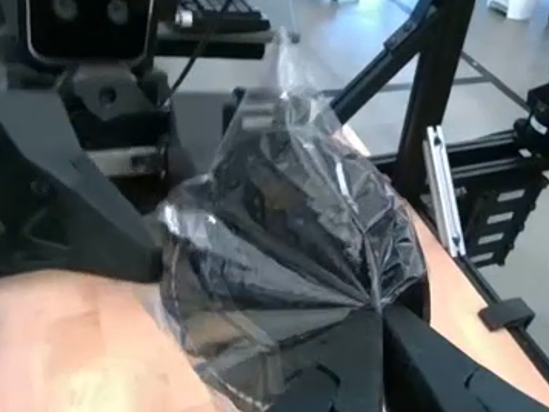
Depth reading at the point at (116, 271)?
5.5 inches.
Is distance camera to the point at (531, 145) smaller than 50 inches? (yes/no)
Yes.
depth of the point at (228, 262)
4.6 inches.
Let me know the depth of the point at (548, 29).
137.3 inches.
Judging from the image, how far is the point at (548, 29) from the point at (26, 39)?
161.2 inches.
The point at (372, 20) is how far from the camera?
135.2 inches.
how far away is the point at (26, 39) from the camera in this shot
7.3 inches.
